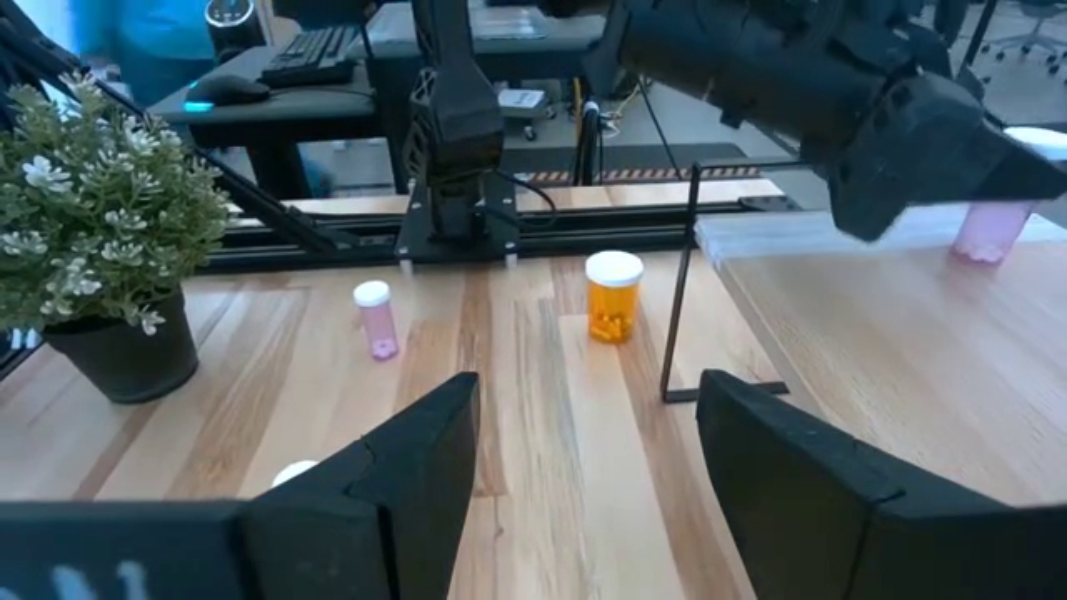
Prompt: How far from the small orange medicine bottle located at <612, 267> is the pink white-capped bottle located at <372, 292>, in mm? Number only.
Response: 189

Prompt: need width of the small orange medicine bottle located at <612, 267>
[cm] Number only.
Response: 3.9

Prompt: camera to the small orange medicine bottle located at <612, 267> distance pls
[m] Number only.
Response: 0.431

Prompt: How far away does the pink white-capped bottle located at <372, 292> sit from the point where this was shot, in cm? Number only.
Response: 41.5

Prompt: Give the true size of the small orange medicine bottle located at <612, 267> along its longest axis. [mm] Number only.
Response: 76

